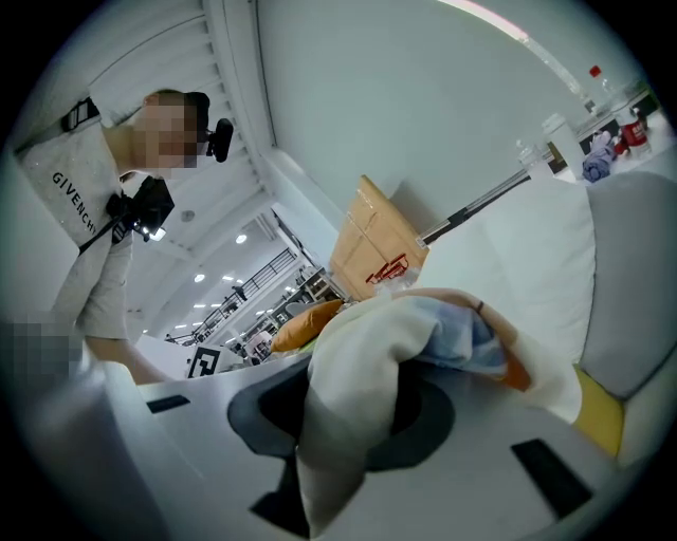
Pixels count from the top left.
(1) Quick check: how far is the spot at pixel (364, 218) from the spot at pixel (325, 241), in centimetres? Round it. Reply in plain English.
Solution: The direct distance between the spot at pixel (364, 218) and the spot at pixel (325, 241) works out to 137 cm.
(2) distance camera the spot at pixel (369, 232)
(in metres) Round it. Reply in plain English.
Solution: In this image, the depth of the spot at pixel (369, 232) is roughly 1.21 m.
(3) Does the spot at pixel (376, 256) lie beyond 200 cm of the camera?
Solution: No.
